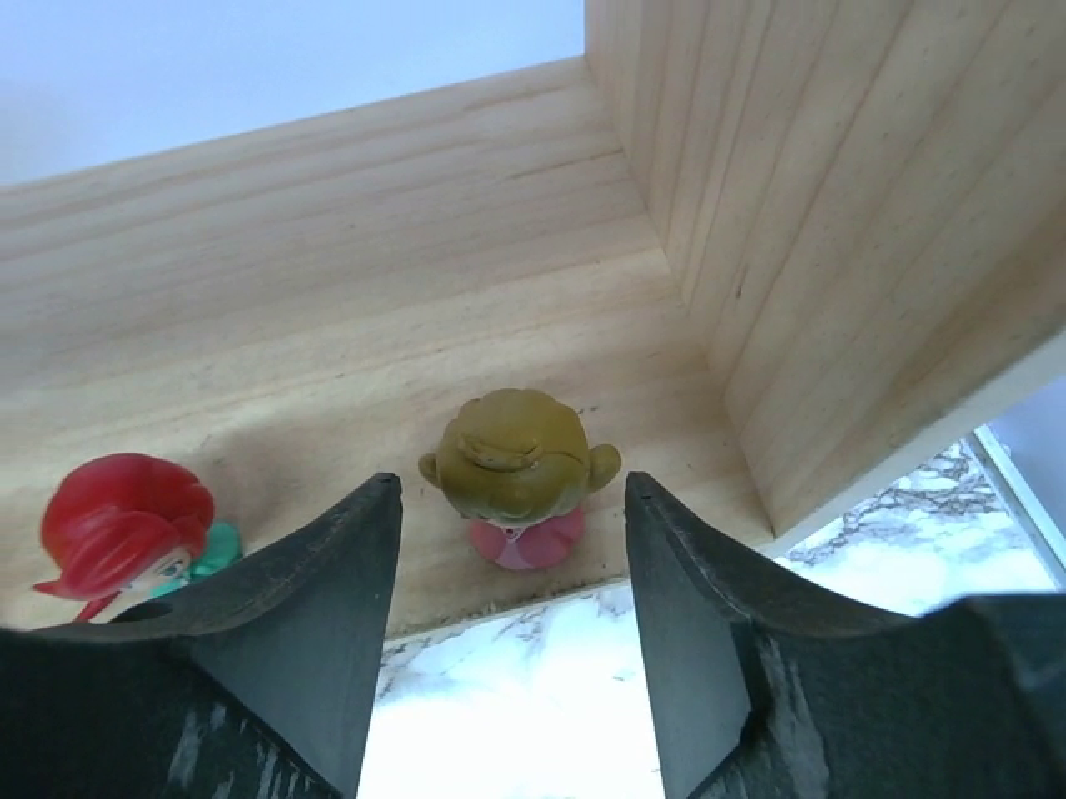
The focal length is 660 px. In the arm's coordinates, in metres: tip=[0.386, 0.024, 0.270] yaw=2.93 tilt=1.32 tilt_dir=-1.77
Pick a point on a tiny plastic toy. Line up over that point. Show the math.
Tiny plastic toy: at (512, 465)
Where the gripper would land: (510, 489)
Offset right in the picture ~ 0.002 m
Offset up in the picture ~ 0.001 m
Picture right, in the arm's axes = (cos(yaw), sin(yaw)) = (cos(2.93), sin(2.93)) = (-0.978, 0.210)
Picture up, in the arm's axes = (-sin(yaw), cos(yaw)) = (-0.210, -0.978)
Move = offset right * picture right + offset up * picture up = 0.002 * (-0.978, 0.210) + 0.001 * (-0.210, -0.978) = (-0.002, -0.001) m
Target = tip + move = (0.386, 0.024) + (-0.002, -0.001) = (0.384, 0.023) m
Distance to move = sqrt((-0.002)**2 + (-0.001)**2) = 0.002 m
Lined up already (within 0.02 m)? 0.002 < 0.02, so yes
